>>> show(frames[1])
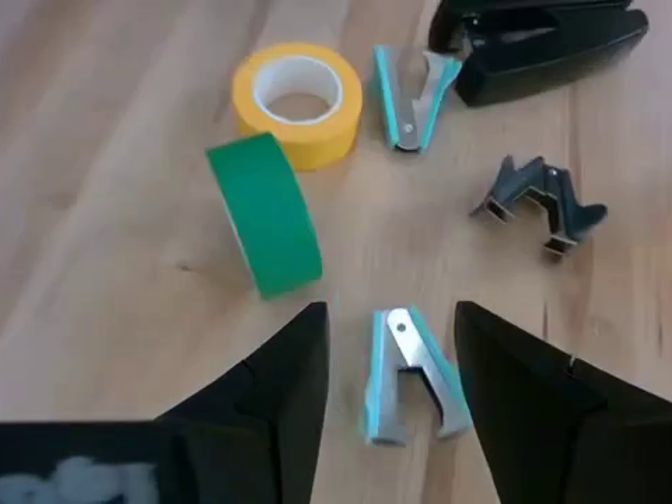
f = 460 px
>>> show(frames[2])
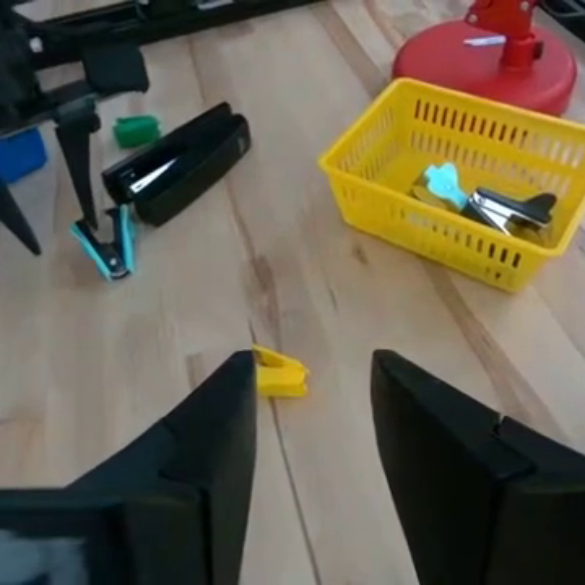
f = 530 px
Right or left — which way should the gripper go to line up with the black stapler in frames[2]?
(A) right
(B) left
(B) left
